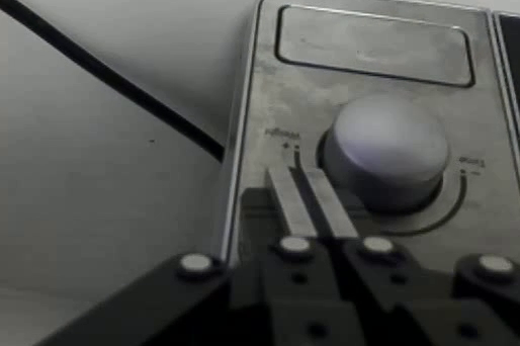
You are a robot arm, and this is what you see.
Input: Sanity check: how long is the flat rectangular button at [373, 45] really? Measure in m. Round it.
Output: 0.06
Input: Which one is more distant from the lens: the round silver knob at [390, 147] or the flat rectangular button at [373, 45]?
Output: flat rectangular button
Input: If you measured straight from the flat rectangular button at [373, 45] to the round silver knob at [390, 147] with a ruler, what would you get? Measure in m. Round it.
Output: 0.05
